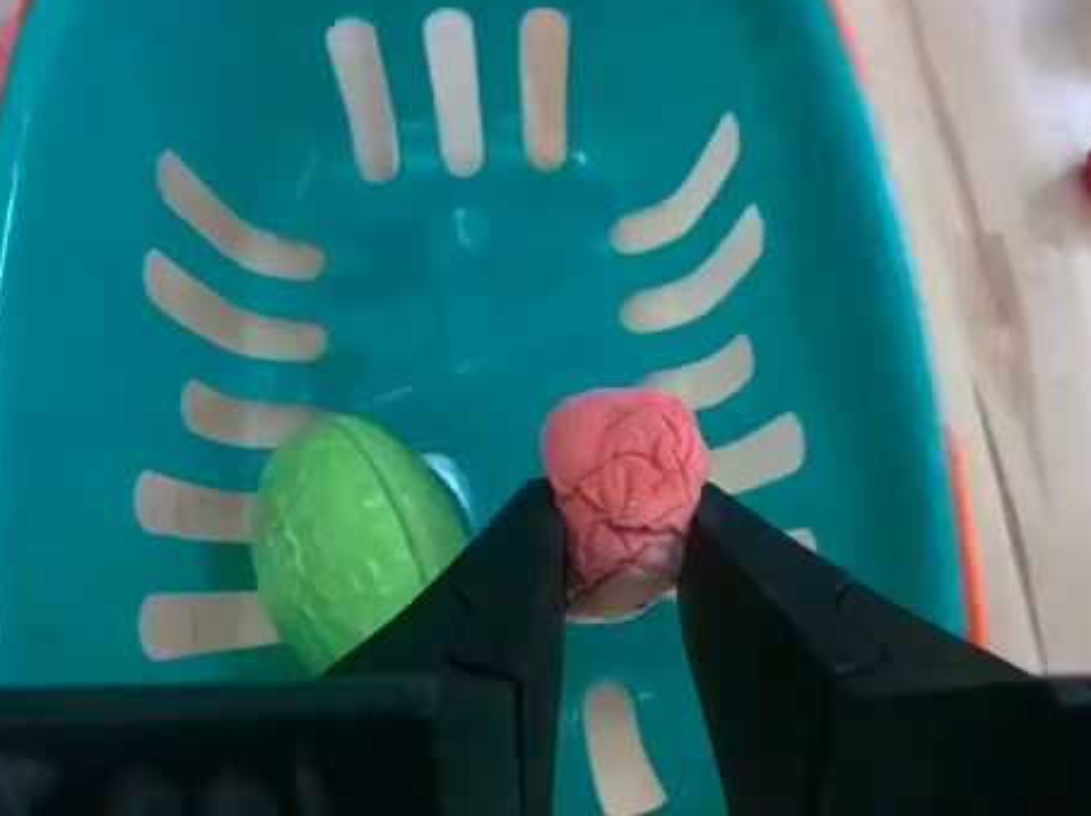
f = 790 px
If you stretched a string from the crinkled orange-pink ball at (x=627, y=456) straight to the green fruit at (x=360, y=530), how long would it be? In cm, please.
10 centimeters.

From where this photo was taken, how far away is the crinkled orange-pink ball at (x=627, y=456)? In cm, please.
10 centimeters.

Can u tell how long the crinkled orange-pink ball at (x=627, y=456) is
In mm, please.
29 millimeters.

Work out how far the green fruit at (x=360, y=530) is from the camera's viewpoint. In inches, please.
7 inches.

